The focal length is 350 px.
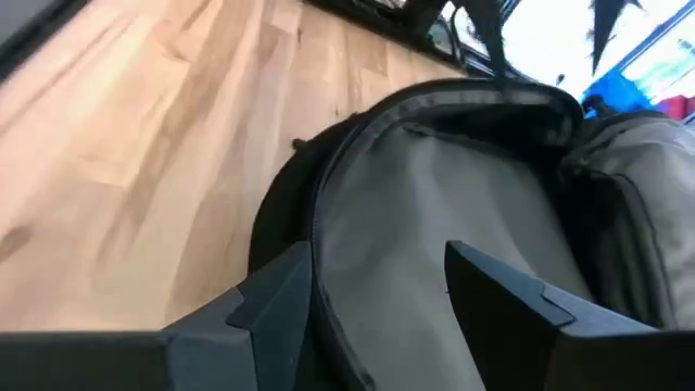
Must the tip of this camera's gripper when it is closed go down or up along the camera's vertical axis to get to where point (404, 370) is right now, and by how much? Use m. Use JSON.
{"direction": "down", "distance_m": 0.074}

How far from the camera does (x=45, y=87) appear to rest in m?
0.240

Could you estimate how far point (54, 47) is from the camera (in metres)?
0.263

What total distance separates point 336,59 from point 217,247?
296 millimetres

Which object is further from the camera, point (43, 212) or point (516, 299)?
point (43, 212)

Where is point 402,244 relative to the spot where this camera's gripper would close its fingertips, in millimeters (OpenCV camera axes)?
(24, 13, 118)

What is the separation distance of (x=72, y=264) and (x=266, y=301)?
0.179m

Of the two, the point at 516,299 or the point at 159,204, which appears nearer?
the point at 516,299

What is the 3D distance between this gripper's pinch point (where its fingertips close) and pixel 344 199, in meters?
0.124

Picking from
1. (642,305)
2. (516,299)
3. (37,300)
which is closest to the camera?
(516,299)

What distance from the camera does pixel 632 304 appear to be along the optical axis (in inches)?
9.50

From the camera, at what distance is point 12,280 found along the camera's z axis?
0.562ft

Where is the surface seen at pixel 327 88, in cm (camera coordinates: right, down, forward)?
(-2.3, -11.9, 38.7)

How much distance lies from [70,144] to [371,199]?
0.199 meters

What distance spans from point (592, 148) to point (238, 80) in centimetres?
32.5

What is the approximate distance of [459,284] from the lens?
0.094 metres

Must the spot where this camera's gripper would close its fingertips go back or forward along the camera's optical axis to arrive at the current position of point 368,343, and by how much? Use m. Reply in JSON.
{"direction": "forward", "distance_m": 0.080}

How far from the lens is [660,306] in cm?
22.3

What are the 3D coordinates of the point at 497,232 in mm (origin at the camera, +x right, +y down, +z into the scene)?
(115, 28, 269)

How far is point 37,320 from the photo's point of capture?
16.6cm

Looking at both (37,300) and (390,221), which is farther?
(390,221)

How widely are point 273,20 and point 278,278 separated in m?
0.422

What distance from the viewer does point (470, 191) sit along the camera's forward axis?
27.9cm

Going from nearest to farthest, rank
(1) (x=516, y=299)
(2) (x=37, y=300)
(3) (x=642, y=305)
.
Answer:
(1) (x=516, y=299) < (2) (x=37, y=300) < (3) (x=642, y=305)

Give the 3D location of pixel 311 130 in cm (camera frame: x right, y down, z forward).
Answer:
(-3.5, -6.2, 33.3)

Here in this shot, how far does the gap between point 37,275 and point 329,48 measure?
0.371m

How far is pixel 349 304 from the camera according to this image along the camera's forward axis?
19.8 cm
